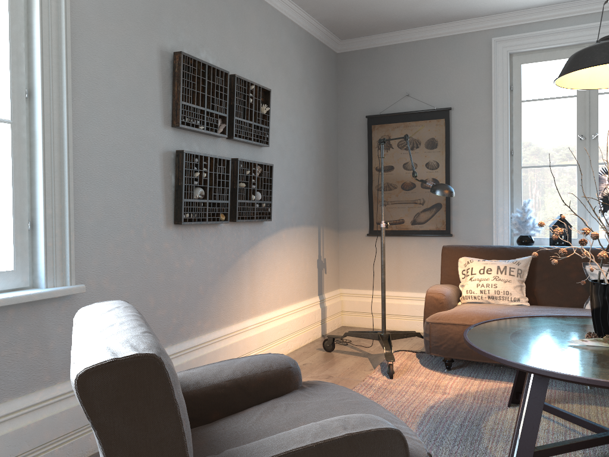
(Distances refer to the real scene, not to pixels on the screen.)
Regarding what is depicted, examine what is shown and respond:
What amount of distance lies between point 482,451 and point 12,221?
2.22 metres

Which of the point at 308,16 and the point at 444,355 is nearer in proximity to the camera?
the point at 444,355

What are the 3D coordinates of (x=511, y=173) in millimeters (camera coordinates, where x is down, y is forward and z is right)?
(-442, 4522, 1777)

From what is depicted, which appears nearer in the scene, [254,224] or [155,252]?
[155,252]

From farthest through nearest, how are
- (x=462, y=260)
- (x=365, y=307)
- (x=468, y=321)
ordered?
(x=365, y=307) → (x=462, y=260) → (x=468, y=321)

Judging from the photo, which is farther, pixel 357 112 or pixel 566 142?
pixel 357 112

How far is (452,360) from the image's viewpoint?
3528mm

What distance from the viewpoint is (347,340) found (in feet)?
14.8

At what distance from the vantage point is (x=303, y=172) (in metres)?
4.45

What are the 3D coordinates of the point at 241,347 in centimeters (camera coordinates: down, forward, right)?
(81, 350, -42)

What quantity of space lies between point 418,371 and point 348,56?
10.1 feet

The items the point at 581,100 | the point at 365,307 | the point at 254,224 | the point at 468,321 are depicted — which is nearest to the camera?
the point at 468,321

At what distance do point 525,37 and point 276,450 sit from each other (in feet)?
13.9

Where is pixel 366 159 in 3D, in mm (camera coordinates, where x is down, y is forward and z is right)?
(-622, 5030, 587)

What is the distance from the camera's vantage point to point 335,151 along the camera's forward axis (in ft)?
16.7

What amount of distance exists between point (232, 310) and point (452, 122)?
2602mm

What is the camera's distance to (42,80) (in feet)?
7.21

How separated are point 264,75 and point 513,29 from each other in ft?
7.23

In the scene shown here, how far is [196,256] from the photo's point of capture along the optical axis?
314 centimetres

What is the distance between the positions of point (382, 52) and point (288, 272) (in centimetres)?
229

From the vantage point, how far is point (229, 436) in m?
1.62

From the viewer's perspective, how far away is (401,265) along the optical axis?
490 cm

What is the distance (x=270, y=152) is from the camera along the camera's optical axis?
3.94 meters
